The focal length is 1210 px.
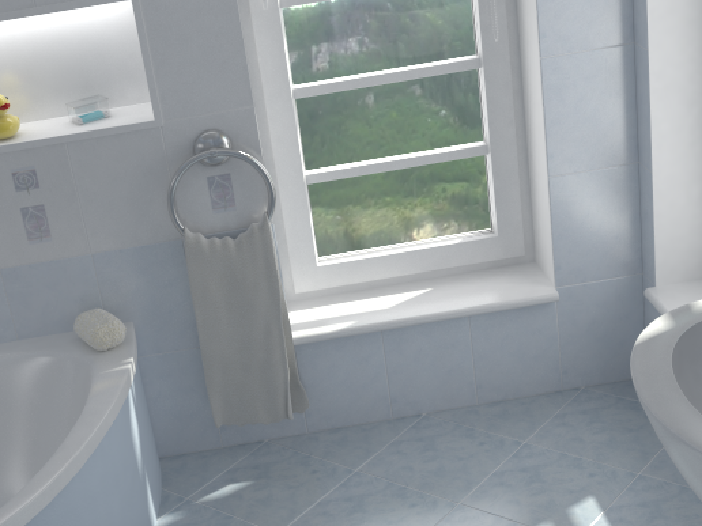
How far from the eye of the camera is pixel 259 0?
10.6 ft

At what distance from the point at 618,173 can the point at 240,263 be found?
1065 mm

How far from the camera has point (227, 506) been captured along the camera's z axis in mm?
3241

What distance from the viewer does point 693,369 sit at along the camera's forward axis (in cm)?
209

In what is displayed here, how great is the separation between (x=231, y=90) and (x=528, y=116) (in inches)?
34.0

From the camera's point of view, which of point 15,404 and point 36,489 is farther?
point 15,404

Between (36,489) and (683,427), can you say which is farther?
(36,489)

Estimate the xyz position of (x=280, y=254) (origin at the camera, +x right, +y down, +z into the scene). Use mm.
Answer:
(-207, -24, 3549)

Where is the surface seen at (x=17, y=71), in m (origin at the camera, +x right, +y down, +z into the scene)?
(-0.91, -0.52, 3.23)

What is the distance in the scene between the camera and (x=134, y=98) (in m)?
3.30

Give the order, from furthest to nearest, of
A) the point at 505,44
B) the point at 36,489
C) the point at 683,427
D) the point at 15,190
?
the point at 505,44 → the point at 15,190 → the point at 36,489 → the point at 683,427

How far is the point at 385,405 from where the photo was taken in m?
3.54

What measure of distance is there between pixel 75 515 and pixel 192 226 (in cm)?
89

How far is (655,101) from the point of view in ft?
10.5

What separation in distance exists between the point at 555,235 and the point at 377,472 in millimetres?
823

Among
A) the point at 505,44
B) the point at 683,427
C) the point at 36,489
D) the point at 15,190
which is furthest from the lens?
the point at 505,44

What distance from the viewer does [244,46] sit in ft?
10.2

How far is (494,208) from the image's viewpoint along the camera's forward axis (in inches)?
140

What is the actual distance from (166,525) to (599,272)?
1.40m

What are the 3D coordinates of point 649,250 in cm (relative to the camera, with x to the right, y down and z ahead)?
(82, -3, 340)

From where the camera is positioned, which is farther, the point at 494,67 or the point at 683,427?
the point at 494,67

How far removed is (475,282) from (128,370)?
1.09 metres

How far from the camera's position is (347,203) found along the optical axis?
3.51 metres
